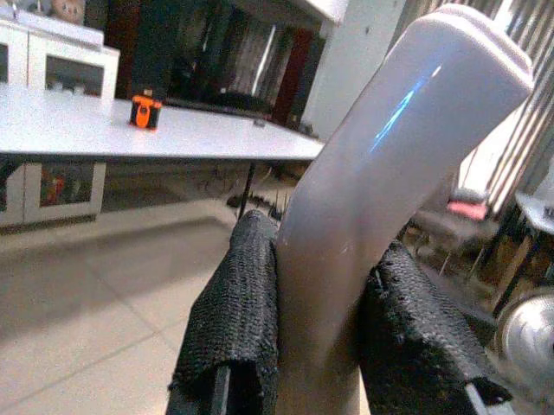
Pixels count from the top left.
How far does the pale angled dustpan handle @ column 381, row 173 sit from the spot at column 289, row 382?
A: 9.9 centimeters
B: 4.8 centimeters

B

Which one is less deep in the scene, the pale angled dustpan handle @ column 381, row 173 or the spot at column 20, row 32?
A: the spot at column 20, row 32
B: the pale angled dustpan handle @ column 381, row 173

B

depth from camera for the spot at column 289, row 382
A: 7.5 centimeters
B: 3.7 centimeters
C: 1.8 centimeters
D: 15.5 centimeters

A

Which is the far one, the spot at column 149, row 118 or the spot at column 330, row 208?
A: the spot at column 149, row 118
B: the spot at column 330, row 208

A

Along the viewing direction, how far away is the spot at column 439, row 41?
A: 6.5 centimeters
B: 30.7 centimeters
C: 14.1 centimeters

A

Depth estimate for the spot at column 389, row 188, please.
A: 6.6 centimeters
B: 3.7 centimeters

A

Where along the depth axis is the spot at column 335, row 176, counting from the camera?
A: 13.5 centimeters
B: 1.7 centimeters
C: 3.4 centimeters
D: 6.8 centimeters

D

